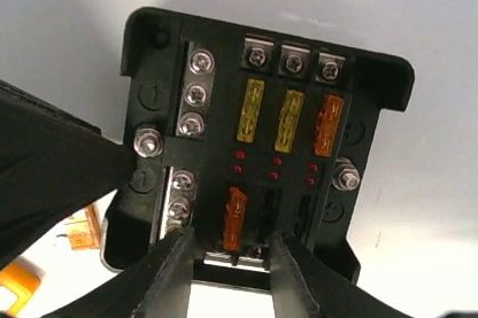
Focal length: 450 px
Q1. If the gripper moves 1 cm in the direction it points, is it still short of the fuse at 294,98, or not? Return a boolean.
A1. True

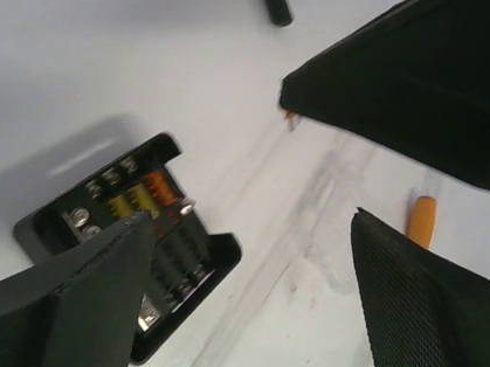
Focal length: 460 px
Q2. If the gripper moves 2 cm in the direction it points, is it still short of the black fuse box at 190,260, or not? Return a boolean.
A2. True

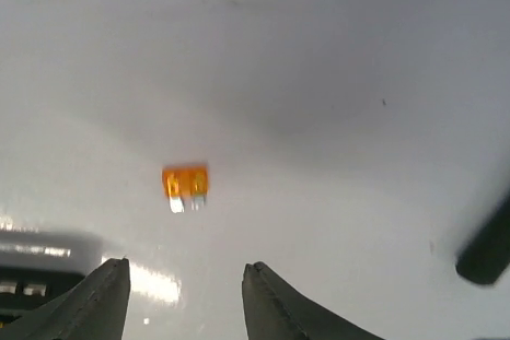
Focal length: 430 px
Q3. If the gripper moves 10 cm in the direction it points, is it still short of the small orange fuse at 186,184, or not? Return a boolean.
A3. False

